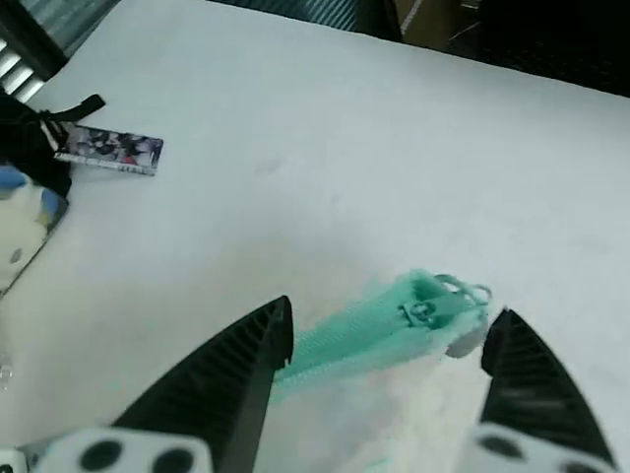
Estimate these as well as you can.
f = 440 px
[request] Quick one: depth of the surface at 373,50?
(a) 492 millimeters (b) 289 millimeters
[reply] (a) 492 millimeters
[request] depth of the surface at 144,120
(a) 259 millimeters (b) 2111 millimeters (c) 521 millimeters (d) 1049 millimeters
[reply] (c) 521 millimeters
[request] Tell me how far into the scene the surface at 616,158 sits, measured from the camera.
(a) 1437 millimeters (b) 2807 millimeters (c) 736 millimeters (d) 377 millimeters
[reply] (d) 377 millimeters
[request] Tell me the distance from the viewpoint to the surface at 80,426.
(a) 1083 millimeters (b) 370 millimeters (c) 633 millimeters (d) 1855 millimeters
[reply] (b) 370 millimeters
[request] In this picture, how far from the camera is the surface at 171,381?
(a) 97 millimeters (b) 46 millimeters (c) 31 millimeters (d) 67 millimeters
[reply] (a) 97 millimeters
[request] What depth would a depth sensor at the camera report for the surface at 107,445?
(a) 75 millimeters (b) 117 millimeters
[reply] (a) 75 millimeters
